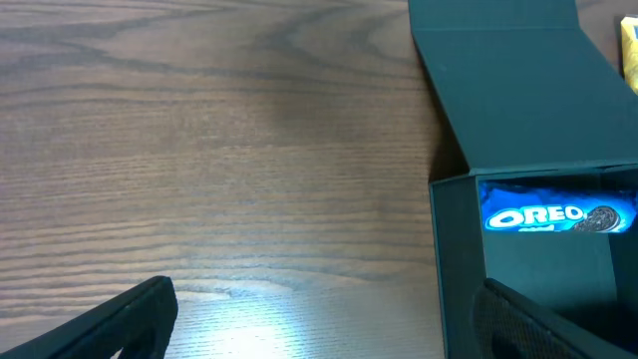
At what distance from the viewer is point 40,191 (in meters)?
0.30

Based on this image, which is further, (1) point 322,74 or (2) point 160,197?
(1) point 322,74

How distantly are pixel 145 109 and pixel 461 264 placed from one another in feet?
1.08

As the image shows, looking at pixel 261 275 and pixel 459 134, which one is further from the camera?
pixel 261 275

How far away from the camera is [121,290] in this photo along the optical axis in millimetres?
297

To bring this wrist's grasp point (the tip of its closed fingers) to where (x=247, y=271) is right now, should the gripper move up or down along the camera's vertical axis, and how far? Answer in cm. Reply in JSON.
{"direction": "down", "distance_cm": 5.4}

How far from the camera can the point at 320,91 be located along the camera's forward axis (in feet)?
1.10

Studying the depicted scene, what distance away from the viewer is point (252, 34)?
1.095ft

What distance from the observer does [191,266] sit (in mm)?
306

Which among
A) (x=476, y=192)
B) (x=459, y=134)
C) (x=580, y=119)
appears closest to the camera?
(x=476, y=192)

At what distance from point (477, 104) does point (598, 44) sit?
8.45 inches

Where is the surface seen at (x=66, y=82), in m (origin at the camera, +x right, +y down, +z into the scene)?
(-0.247, -0.095, 0.310)

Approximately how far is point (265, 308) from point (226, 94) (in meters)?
0.21

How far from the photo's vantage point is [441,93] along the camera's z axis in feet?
1.01

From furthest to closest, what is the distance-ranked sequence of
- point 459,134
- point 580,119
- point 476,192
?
point 580,119
point 459,134
point 476,192

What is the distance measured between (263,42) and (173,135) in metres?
0.13

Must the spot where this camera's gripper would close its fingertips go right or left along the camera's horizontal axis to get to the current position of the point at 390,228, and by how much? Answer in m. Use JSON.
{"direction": "right", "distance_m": 0.071}

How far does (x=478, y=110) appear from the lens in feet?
0.98

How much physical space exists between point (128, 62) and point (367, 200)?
0.28 metres

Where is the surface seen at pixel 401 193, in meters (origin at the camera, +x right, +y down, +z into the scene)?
(0.082, 0.014, 0.334)

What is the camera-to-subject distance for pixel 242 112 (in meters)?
0.33

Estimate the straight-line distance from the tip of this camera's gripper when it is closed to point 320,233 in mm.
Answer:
227

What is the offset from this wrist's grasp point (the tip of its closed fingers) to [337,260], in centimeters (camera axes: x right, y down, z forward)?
(1.7, 4.6, 22.6)

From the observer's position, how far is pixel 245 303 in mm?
308

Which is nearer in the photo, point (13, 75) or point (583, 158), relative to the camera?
point (583, 158)

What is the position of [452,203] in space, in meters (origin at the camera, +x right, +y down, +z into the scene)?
(0.120, 0.022, 0.296)

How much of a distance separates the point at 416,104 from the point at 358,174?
9.9 cm
